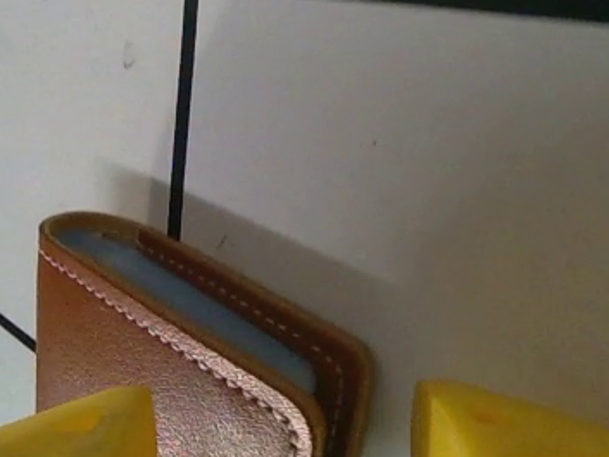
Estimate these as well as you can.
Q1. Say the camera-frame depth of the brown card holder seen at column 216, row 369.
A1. Approximately 10.5 centimeters.

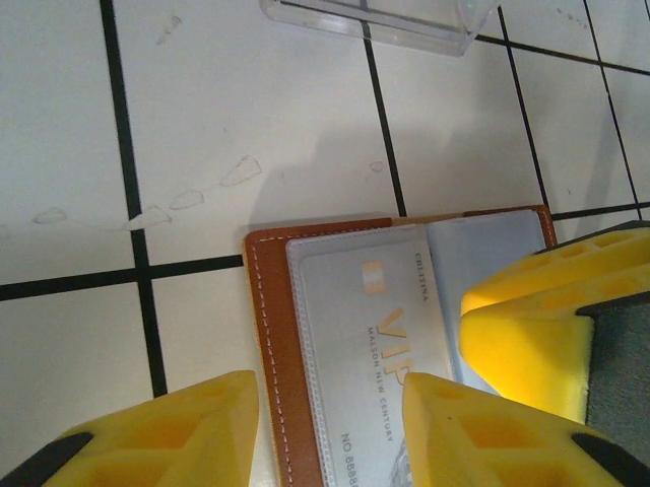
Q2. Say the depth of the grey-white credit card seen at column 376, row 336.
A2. Approximately 14.1 centimeters.

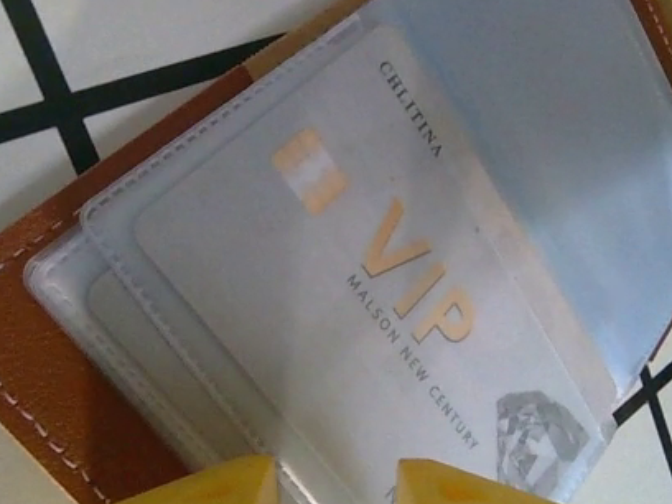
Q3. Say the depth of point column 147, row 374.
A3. Approximately 8.9 centimeters.

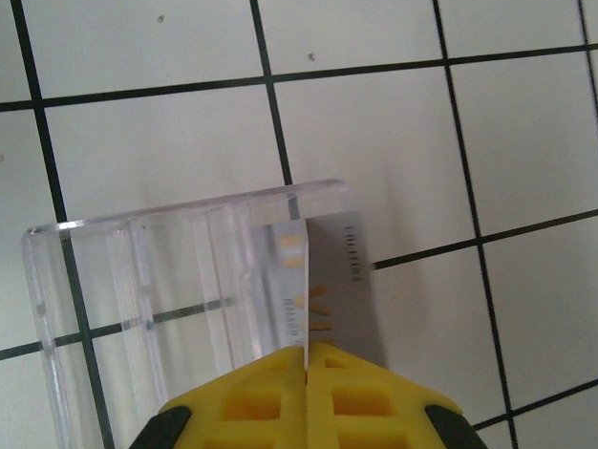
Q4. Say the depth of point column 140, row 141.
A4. Approximately 16.6 centimeters.

